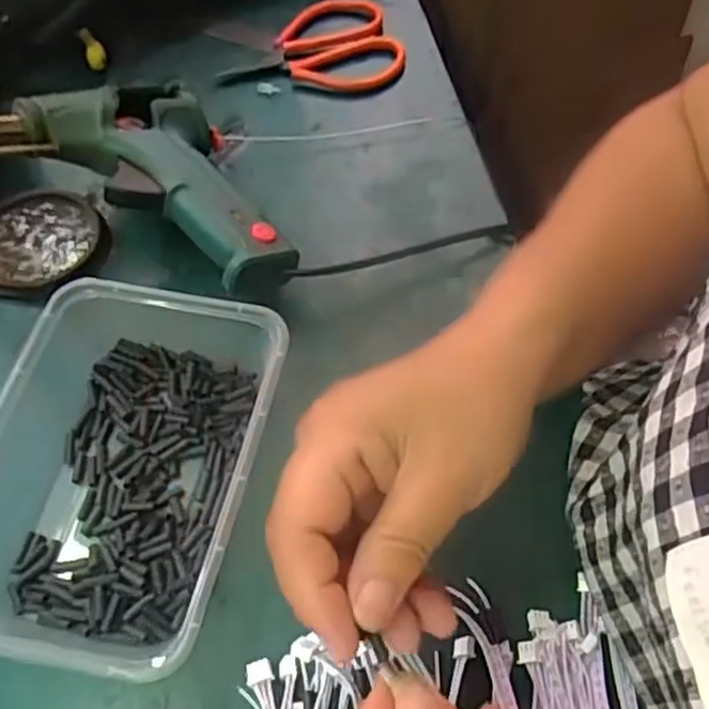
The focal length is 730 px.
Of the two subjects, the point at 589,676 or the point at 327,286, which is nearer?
the point at 589,676

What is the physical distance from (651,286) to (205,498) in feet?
0.72

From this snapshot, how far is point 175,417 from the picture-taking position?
0.35m

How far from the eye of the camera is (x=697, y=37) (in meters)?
0.87

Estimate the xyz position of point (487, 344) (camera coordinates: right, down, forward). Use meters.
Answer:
(0.046, -0.003, 0.247)

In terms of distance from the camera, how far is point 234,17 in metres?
0.49

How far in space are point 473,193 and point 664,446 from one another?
23.2cm

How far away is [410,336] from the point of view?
0.40 m

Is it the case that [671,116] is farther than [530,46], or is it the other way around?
[530,46]

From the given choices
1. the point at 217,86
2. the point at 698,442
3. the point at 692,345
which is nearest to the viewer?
the point at 698,442

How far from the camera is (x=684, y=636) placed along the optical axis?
0.20 metres

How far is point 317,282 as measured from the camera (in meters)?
0.37

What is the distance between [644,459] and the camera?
0.23 meters

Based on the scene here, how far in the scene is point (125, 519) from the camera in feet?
1.07

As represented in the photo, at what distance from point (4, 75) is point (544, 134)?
2.129ft

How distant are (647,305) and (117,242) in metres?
0.28

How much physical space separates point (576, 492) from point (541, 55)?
683mm

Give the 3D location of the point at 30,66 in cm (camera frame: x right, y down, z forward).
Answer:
(-19.6, -17.4, 47.2)

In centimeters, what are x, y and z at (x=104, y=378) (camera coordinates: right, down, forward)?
(-11.9, 1.2, 36.0)

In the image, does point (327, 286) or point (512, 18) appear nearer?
point (327, 286)

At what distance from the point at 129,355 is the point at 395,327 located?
13.6 cm

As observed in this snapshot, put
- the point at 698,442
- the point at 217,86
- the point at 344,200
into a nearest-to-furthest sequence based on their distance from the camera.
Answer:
1. the point at 698,442
2. the point at 344,200
3. the point at 217,86

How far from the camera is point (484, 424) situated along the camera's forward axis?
0.23 m
